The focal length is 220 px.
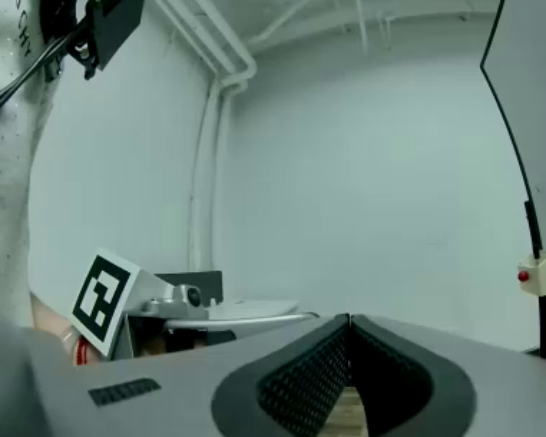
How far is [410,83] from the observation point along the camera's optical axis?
1.470 metres

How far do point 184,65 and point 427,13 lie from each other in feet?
7.815

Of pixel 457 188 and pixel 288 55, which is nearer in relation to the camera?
pixel 457 188

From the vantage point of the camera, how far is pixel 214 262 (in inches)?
82.85

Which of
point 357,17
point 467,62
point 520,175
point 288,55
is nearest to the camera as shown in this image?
point 520,175

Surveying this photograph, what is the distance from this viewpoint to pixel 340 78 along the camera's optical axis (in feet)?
6.014

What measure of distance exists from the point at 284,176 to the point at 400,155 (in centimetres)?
106.3

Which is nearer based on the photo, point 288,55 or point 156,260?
point 156,260

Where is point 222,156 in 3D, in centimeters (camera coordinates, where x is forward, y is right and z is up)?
(227.5, -53.5, 62.5)

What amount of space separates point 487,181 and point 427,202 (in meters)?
0.546

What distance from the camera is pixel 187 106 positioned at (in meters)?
1.947

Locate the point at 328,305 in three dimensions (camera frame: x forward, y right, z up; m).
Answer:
(1.705, 0.431, -0.735)

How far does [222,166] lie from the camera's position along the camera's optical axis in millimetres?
2280

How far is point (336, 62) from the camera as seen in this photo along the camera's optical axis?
1877 mm

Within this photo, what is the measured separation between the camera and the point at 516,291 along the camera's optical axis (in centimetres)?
92.1

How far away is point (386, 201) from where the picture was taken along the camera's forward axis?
1.529 metres

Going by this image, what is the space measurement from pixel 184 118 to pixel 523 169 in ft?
7.839

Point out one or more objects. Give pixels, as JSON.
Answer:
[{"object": "box", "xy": [543, 274]}]
